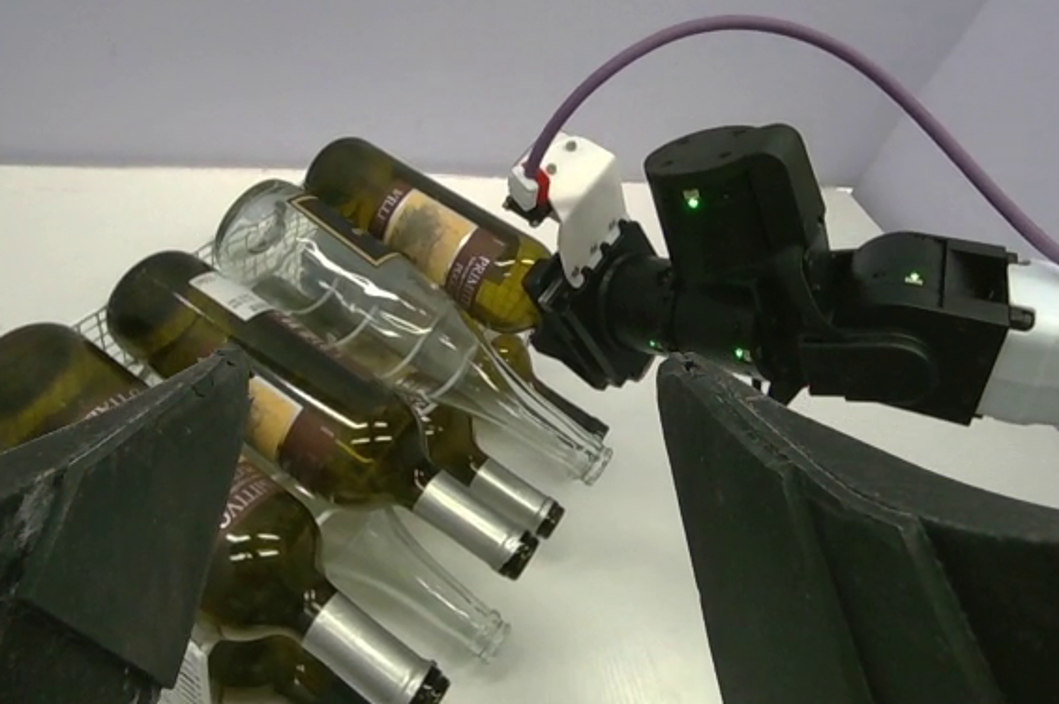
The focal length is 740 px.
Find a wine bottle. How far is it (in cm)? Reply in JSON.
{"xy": [285, 244], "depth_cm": 48.5}
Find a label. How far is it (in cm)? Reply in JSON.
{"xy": [456, 253], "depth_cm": 52.7}
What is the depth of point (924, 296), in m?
0.312
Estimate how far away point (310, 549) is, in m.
0.362
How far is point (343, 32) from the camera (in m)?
0.725
